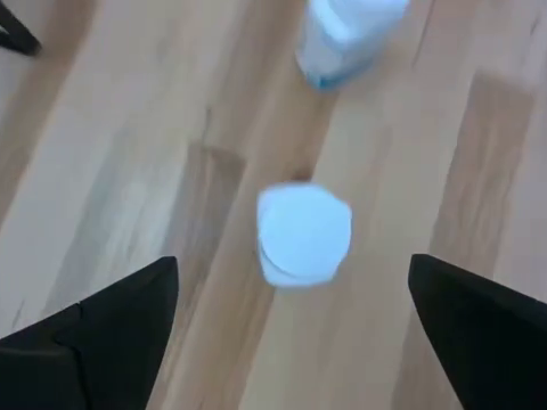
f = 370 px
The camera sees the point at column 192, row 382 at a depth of 22.2 centimetres.
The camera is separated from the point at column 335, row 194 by 24.6 centimetres.
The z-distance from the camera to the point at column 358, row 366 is 23.3 centimetres.
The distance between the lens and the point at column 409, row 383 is 23.4 centimetres.
